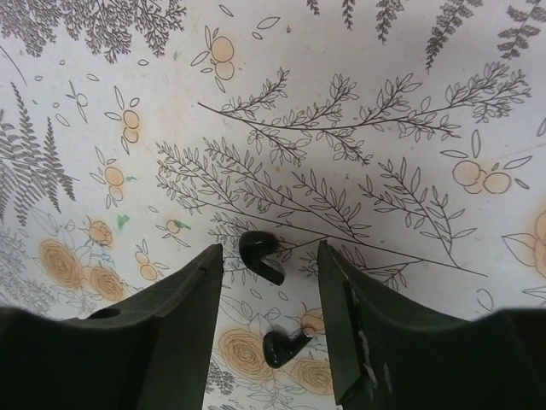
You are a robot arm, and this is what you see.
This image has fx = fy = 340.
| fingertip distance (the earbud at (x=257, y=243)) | 0.4 inches |
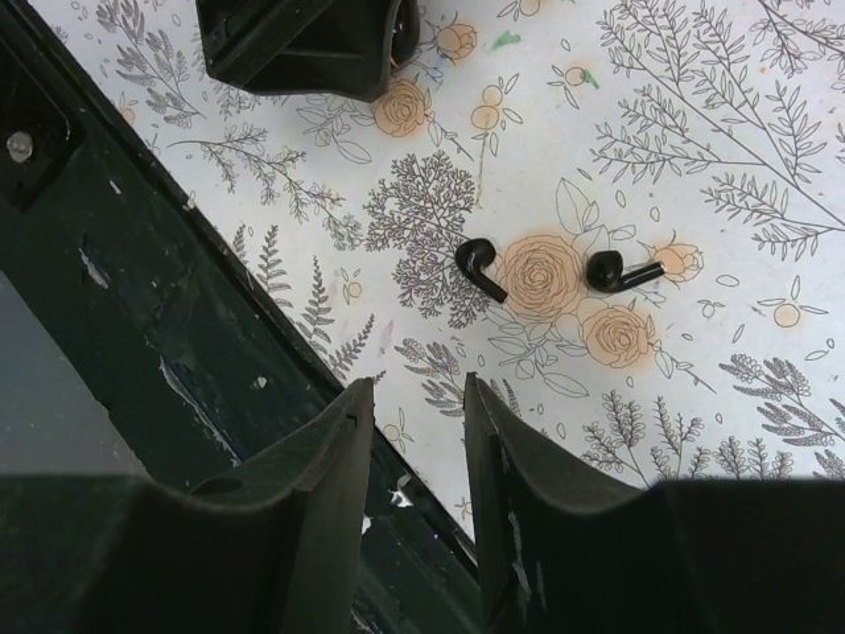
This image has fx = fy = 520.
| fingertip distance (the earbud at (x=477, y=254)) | 3.8 inches |
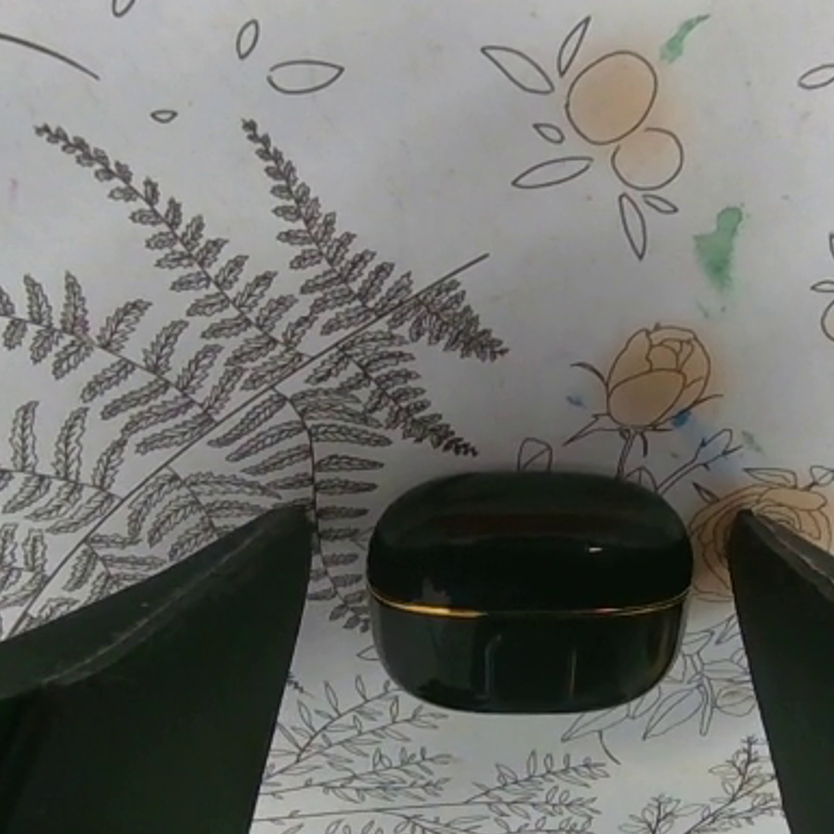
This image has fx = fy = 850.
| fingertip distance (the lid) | 0.7 inches |
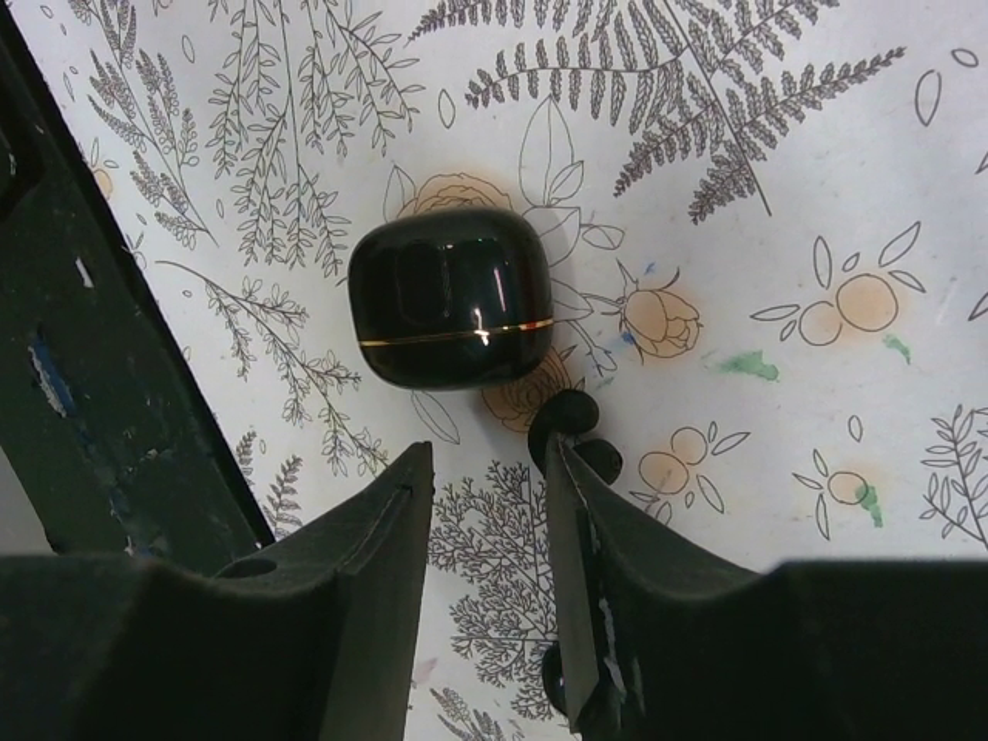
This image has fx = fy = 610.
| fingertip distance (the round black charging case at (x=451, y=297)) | 1.6 inches |
